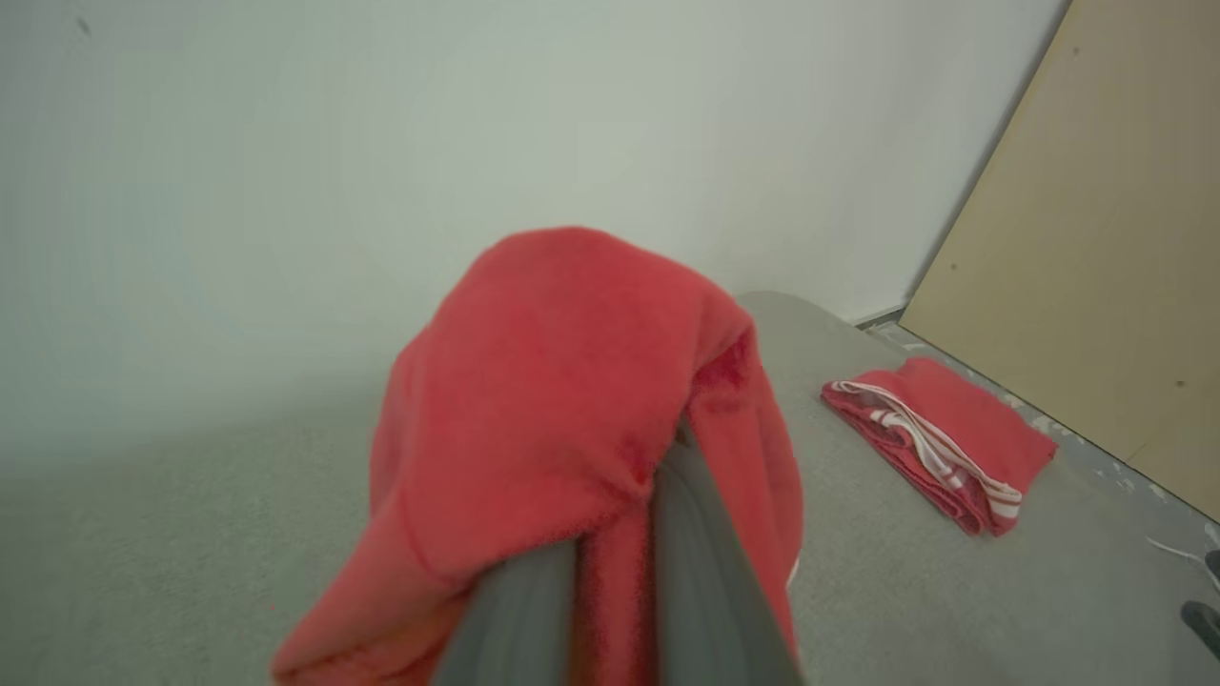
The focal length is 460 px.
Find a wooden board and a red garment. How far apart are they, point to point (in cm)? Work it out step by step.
Wooden board: at (1069, 289), depth ≈ 95.3 cm
Red garment: at (950, 436), depth ≈ 37.3 cm
Gap in the image plane ≈ 75.0 cm
Depth gap = 95.3 − 37.3 = 58.0 cm
Straight-line distance = √(gap in the image plane² + depth gap²) = √(75.0² + 58.0²) = 94.8 cm
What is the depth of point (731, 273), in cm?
79.6
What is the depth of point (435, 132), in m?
0.430
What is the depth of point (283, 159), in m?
0.375
